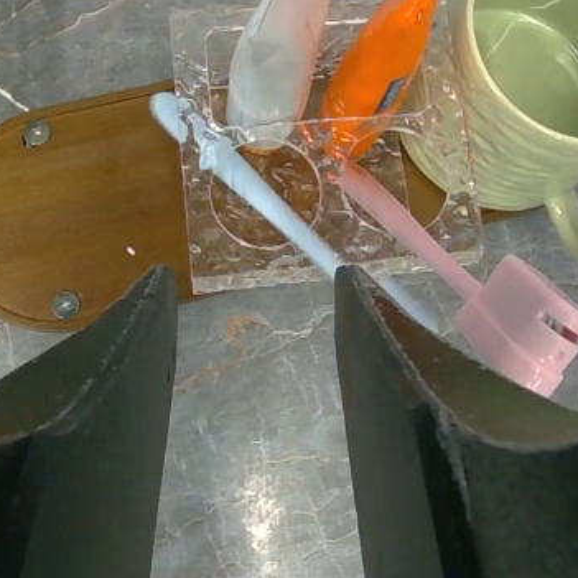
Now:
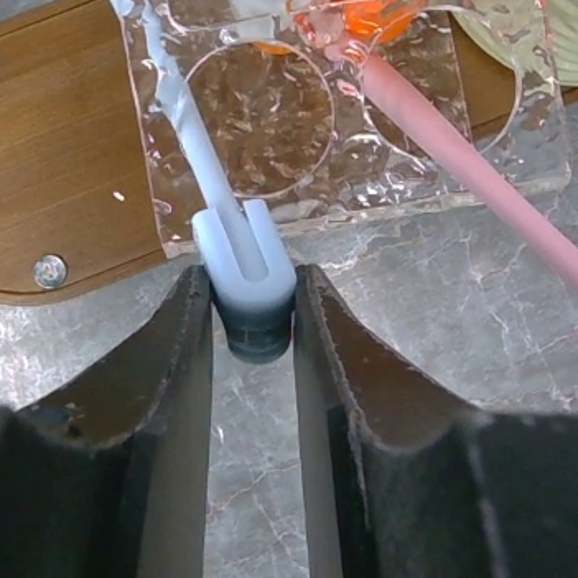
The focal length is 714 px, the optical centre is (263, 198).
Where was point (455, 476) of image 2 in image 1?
on the gripper
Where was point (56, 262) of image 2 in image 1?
[72, 298]
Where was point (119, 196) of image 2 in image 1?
[131, 251]
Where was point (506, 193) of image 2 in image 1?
[431, 249]
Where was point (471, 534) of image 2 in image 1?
on the gripper
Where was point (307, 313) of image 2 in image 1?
on the gripper
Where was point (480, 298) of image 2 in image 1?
hidden
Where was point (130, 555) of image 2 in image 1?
on the gripper
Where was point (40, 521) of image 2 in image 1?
on the gripper
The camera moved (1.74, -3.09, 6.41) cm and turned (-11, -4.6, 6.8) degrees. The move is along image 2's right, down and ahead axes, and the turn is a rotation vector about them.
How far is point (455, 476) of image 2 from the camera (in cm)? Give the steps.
Same point in image 1: it moves with the camera, so can't triangulate
Depth by eye: about 3.3 cm
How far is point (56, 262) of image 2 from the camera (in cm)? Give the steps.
Same point in image 1: (72, 298)
Lens distortion: small
With the camera's turn undone = (72, 298) rotated by (11, 4.6, -6.8) degrees = (139, 178)
Parallax in y = 178 - 262 = -84 px
Pixels from centre = 178 - 198 = -20 px
Depth = (focal length * move down - pixels from centre * move ahead) / parallax = (714 * (-3.09) - (-20) * 6.41) / (-84) = (-2206.26 - (-128.2)) / (-84) = -2078.06 / (-84) = 24.7 cm
